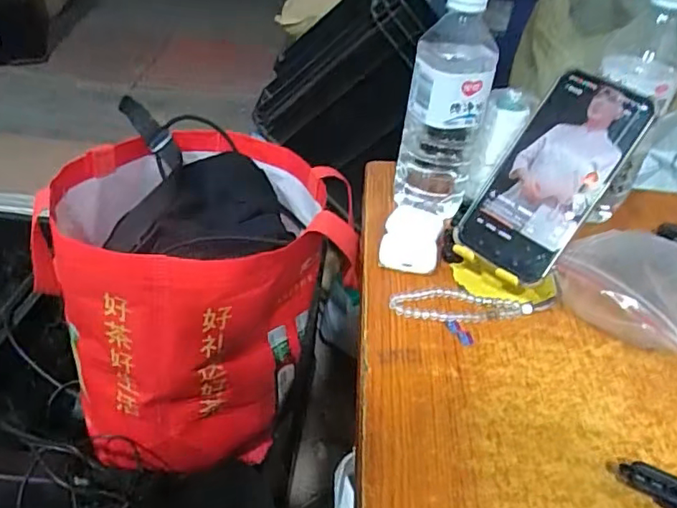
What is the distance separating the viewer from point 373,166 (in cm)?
65.6

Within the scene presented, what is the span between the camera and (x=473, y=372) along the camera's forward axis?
1.341 ft

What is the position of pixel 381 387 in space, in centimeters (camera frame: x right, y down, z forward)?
(3.0, 9.1, 39.0)

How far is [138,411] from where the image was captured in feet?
1.986

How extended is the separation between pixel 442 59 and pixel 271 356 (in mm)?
363

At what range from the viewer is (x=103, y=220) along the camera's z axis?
2.347 feet

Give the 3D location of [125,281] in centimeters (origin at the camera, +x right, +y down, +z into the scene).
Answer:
(-19.2, 2.5, 51.4)

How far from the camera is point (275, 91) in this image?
1016mm

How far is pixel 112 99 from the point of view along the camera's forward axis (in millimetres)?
2129

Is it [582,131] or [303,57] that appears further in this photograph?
[303,57]

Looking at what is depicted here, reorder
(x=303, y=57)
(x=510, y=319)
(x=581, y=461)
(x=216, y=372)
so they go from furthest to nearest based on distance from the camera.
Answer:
(x=303, y=57), (x=216, y=372), (x=510, y=319), (x=581, y=461)

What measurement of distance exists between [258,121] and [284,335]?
465 mm

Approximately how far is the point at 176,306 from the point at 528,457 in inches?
12.89

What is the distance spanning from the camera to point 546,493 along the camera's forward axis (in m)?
0.337

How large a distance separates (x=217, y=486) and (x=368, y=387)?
1.223 ft

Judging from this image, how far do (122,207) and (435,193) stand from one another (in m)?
0.403

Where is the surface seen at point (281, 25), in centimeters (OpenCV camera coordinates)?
(-20.6, -82.6, 207.0)

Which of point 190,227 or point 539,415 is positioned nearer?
point 539,415

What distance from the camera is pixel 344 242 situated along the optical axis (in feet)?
1.986

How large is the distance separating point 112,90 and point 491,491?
2224mm

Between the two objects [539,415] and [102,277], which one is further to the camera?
[102,277]

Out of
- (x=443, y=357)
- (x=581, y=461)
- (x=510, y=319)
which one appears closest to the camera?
(x=581, y=461)

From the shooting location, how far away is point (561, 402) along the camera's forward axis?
0.393 metres
